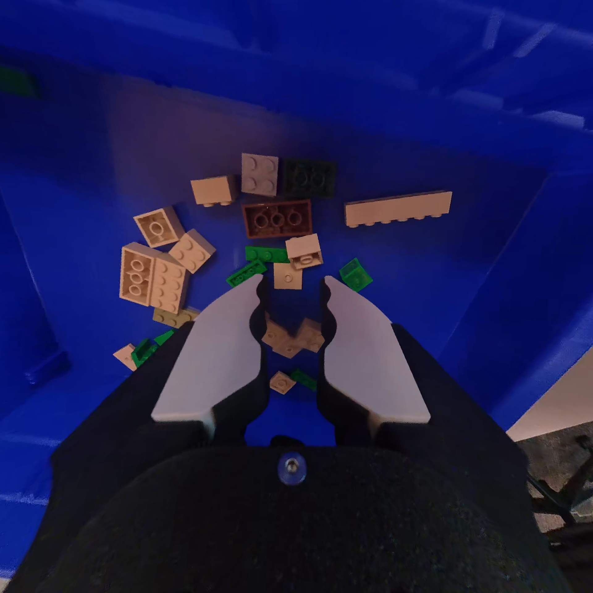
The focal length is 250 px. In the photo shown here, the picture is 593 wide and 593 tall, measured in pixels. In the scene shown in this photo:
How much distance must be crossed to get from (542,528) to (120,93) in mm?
2718

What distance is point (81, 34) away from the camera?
7.3 centimetres

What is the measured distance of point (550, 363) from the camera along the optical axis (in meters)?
0.110

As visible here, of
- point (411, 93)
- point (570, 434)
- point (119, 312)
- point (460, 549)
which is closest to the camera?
point (460, 549)

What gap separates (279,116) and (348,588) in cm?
14.1

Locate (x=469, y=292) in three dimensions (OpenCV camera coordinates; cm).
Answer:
(10.2, -0.3, 14.7)

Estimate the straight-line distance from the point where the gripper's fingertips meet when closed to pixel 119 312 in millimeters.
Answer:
116

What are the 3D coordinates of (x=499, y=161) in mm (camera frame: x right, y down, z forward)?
(93, -61, 113)

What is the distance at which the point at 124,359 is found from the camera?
0.576ft

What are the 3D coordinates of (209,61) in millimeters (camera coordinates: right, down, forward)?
(-26, -70, 74)

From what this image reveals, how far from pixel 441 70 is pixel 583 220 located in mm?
100

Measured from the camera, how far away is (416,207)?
0.386 ft

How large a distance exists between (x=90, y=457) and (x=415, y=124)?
137 millimetres

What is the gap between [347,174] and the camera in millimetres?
118

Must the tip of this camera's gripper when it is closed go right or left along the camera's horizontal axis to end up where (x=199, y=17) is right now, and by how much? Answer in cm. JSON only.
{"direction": "left", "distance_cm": 2.0}

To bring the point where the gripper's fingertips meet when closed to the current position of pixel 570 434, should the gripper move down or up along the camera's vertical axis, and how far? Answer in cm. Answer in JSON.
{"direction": "down", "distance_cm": 75.1}

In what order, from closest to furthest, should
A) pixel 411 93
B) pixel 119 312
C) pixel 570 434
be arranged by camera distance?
pixel 411 93 → pixel 119 312 → pixel 570 434

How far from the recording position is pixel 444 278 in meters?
0.142

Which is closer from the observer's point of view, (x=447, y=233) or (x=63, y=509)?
(x=63, y=509)

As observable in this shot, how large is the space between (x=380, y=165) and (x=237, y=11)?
8.3 cm

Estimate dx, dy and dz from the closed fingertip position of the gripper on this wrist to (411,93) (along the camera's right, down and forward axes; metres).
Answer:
(0.033, -0.047, -0.075)

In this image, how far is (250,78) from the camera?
81 millimetres

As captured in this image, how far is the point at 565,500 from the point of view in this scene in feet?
4.391

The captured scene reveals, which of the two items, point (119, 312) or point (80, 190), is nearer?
point (80, 190)

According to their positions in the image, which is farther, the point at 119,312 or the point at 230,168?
the point at 119,312

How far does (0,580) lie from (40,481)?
0.400 m

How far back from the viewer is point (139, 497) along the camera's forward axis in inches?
1.75
